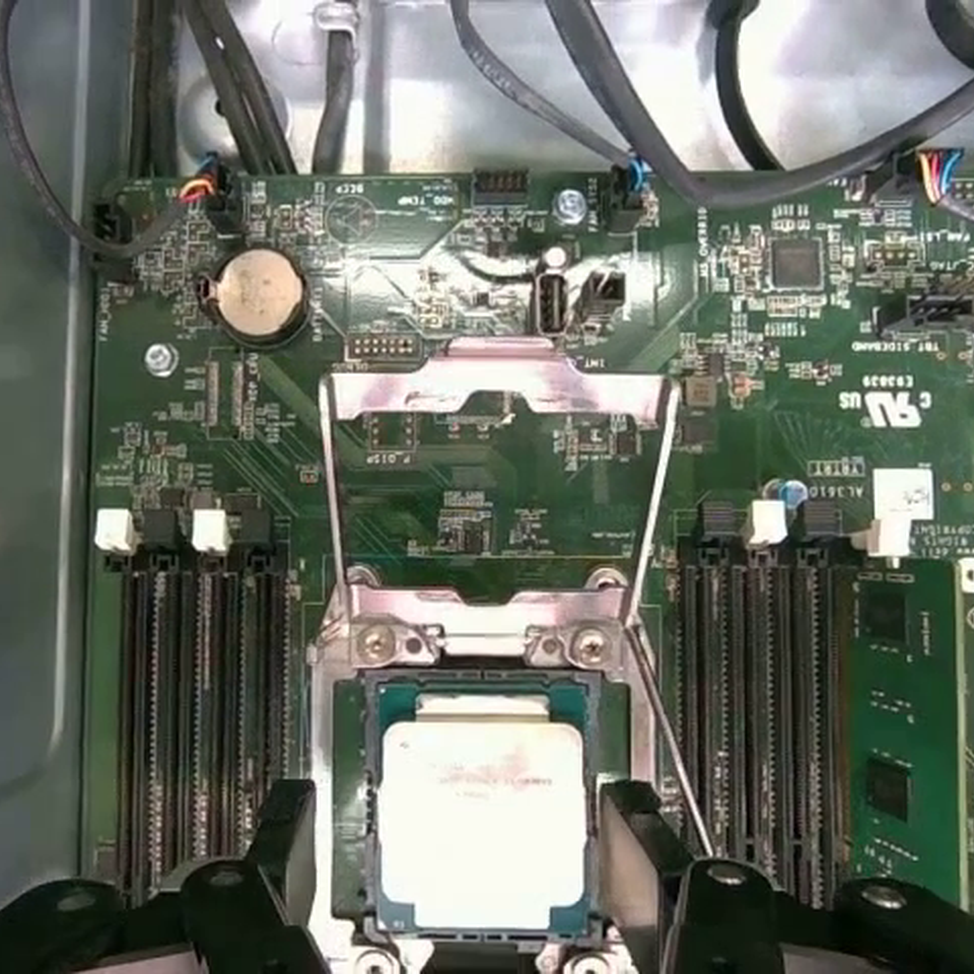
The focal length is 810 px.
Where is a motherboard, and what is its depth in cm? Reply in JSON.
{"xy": [847, 587], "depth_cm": 16.9}
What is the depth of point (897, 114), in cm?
19.8
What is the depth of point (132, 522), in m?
0.181
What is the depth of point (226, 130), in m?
0.205
